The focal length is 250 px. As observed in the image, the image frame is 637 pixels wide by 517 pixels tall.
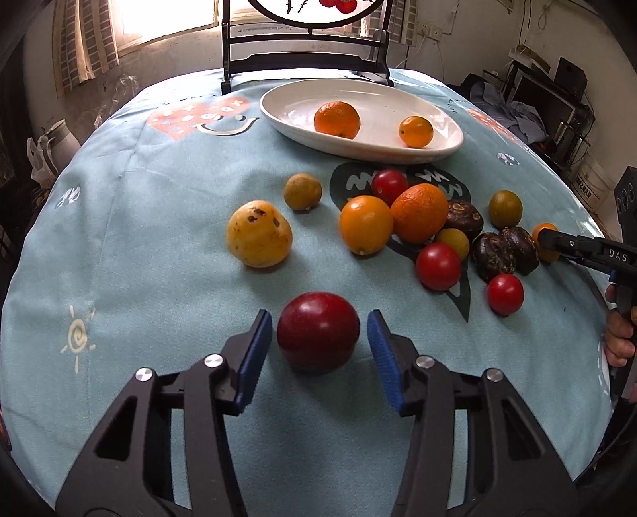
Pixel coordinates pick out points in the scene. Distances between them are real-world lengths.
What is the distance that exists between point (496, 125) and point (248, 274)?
23.19 inches

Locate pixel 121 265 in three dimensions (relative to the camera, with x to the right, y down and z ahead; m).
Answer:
(-0.141, 0.010, 0.132)

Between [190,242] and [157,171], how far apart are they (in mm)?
106

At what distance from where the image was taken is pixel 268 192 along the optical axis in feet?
0.605

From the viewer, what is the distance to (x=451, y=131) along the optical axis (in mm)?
256

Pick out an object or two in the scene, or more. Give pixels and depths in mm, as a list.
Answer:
- pale blue printed cloth (167, 222): 157 mm

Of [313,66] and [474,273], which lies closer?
[474,273]

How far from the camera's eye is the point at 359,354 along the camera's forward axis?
12.0 centimetres

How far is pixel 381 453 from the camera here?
0.086 meters

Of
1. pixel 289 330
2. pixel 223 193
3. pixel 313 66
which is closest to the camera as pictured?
pixel 289 330

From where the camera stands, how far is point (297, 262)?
5.93 inches

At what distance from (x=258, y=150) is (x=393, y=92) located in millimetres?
266

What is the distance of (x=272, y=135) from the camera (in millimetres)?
245

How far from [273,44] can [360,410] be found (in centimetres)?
120.7

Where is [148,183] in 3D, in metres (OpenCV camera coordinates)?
(-0.155, -0.062, 0.177)

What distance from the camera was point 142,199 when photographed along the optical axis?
0.166 metres

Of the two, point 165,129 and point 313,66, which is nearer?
point 165,129

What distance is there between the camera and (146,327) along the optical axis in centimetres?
11.2
